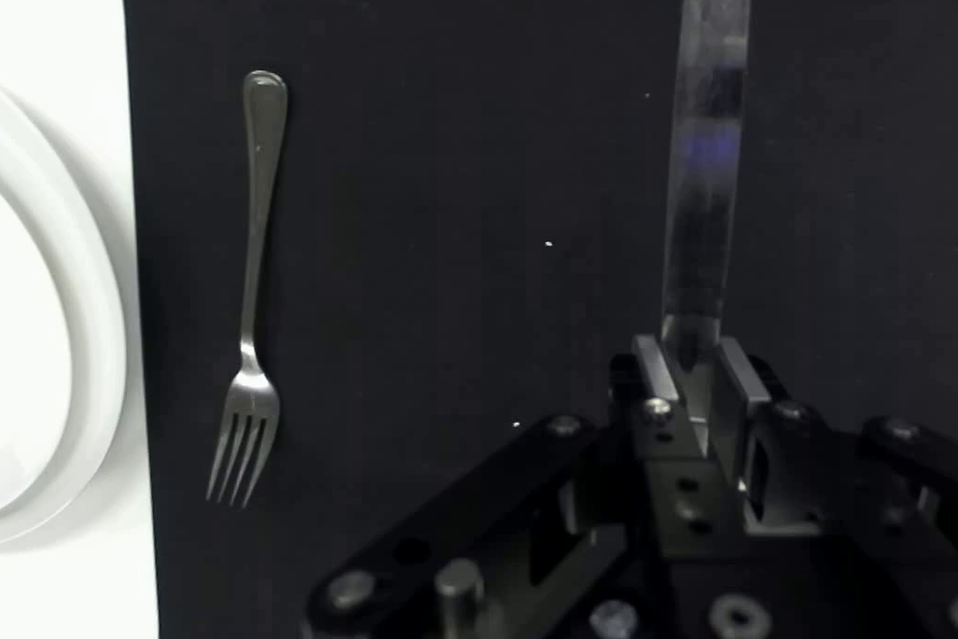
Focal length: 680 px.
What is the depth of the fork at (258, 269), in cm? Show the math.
True size ≈ 19.9 cm
Endpoints: (238, 508), (276, 75)
Size in the image = √((276 - 238)² + (508 - 75)²) = 435 px
Distance from the camera = focal length · true size / size in the image = 680 · 19.9 / 435 = 31.1 cm
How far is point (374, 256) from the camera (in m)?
0.285
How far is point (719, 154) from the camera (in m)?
0.154
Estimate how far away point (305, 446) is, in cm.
31.2
